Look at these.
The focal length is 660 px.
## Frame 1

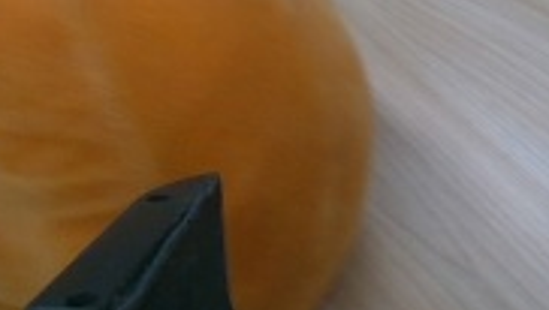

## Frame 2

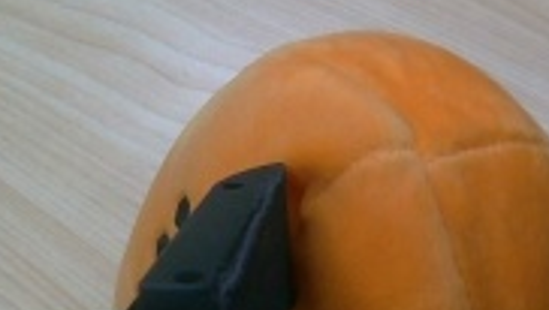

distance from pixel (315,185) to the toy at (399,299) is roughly 2 cm
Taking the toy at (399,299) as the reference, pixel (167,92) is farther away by 19 cm.
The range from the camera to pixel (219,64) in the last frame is 28 cm.
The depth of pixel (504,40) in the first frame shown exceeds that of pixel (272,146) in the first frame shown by 10 cm.
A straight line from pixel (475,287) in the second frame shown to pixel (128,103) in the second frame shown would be 21 cm long.
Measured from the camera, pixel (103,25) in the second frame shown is 30 cm away.
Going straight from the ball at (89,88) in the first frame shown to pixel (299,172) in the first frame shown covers 5 cm.
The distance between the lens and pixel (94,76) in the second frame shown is 29 cm.
